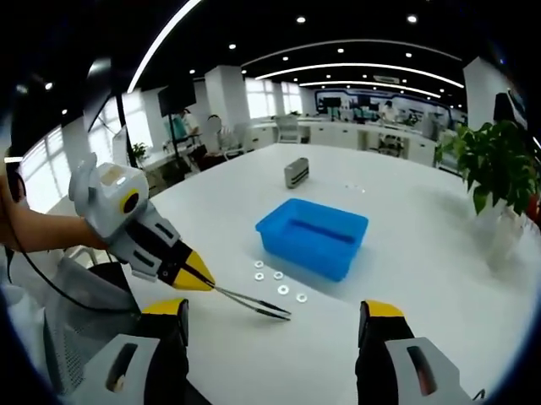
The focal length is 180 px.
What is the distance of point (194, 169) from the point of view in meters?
2.269

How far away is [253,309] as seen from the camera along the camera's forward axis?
21.8cm

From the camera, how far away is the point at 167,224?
18.7 cm

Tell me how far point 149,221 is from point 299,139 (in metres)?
3.015

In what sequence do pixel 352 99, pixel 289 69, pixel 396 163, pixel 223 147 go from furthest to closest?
pixel 352 99
pixel 289 69
pixel 223 147
pixel 396 163

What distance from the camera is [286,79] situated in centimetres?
501.8

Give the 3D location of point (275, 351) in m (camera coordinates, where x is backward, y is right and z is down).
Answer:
(-0.172, 0.003, 0.163)

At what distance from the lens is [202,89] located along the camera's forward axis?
12.189ft

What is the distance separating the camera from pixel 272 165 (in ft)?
2.512

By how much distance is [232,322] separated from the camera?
210 mm

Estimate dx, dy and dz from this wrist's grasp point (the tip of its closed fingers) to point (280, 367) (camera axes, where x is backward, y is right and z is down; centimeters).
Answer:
(-2.7, 0.5, 11.3)

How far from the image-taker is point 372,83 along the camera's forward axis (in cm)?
378.6

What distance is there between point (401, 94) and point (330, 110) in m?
2.387

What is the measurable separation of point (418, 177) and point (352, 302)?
66.6cm

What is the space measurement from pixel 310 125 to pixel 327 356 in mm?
2948

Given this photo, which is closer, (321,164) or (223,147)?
(321,164)

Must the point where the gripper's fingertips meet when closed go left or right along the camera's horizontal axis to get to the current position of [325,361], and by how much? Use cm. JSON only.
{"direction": "right", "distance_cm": 5.7}

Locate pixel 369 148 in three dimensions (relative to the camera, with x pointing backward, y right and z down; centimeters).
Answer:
(-303.2, 195.9, -139.1)

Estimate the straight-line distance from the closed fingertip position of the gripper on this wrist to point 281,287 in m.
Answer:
0.138

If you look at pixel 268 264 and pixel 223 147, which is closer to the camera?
pixel 268 264

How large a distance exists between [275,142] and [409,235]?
3.193 meters

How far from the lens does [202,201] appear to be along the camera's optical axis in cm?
54.1

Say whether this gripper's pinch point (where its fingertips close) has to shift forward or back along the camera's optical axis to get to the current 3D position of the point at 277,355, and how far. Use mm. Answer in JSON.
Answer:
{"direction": "forward", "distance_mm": 41}

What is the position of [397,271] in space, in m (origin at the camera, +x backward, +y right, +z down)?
(-0.239, 0.212, 0.092)

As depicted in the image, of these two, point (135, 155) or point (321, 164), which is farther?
point (135, 155)

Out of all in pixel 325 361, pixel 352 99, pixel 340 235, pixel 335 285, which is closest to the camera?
pixel 325 361

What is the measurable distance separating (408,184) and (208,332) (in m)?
0.714
